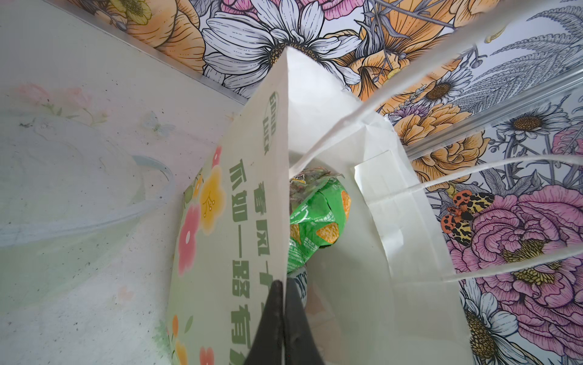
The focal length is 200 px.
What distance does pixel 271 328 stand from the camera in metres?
0.067

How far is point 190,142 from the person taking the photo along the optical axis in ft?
1.155

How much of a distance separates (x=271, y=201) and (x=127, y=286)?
0.248 m

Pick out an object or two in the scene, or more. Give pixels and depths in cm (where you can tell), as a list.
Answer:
- clear plastic container [79, 205]
- green snack [318, 221]: 15.5 cm
- teal-lettered packet [301, 278]

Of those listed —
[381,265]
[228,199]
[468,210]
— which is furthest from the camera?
[468,210]

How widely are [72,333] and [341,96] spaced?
323 millimetres

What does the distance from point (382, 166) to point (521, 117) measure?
0.693 m

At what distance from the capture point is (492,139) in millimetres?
605

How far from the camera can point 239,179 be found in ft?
0.437

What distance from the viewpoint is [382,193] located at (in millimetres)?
197

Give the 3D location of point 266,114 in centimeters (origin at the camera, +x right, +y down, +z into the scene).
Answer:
(-1.1, -3.3, 11.9)

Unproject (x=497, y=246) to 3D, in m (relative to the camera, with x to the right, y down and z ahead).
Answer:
(0.578, 0.180, 0.554)

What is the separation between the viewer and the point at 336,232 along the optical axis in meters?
0.167

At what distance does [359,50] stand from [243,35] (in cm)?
23.4

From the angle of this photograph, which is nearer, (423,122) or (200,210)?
(200,210)

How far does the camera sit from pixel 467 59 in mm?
457

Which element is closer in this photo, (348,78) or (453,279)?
(453,279)

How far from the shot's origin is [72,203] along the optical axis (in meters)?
0.231
